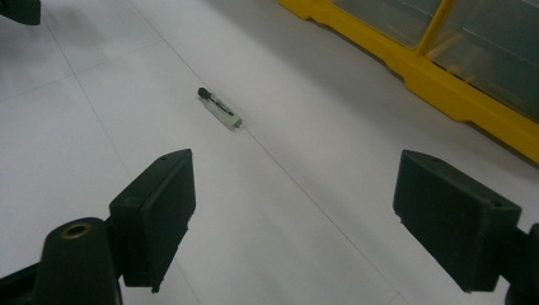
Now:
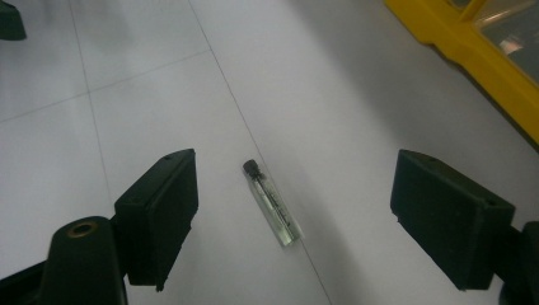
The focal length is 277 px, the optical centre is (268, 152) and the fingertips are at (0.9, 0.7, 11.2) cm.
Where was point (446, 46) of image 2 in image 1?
[316, 15]
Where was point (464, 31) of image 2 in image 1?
[322, 3]
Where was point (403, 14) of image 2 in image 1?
[289, 5]
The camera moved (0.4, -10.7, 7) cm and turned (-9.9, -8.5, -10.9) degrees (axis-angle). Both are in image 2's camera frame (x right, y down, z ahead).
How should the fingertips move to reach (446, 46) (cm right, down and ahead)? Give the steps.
Same point in image 1: (316, 15)
Lens distortion: small
Corrected for the turn = (316, 15) rotated by (9.9, 8.5, 10.9) degrees = (402, -41)
Disparity in y = -41 - 46 = -87 px
Pixels from centre = -41 - 152 = -193 px
Depth = (focal length * move down - pixels from centre * move ahead) / disparity = (277 * (-10.7) - (-193) * 7) / (-87) = (-2963.9 - (-1351)) / (-87) = -1612.9 / (-87) = 18.5 cm
Right of the camera = (x - centre x) * depth / focal length = (446 - 268) * 18.5 / 277 = 11.9 cm
Down from the camera = (y - centre y) * depth / focal length = (46 - 152) * 18.5 / 277 = -7.1 cm
From the fingertips = (right, down, depth) - fingertips = (11.9, -7.1, 18.5) - (0.9, 0.7, 11.2) = (11.0, -7.8, 7.3) cm
Between the fingers? no
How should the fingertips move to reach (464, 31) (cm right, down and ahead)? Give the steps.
Same point in image 1: (322, 3)
Lens distortion: small
Corrected for the turn = (322, 3) rotated by (9.9, 8.5, 10.9) degrees = (413, -56)
Disparity in y = -56 - 31 = -87 px
Pixels from centre = -56 - 152 = -208 px
Depth = (focal length * move down - pixels from centre * move ahead) / disparity = (277 * (-10.7) - (-208) * 7) / (-87) = (-2963.9 - (-1456)) / (-87) = -1507.9 / (-87) = 17.3 cm
Right of the camera ~ 12.4 cm
Down from the camera ~ -7.6 cm
From the fingertips = (right, down, depth) - fingertips = (12.4, -7.6, 17.3) - (0.9, 0.7, 11.2) = (11.5, -8.3, 6.1) cm
Between the fingers? no
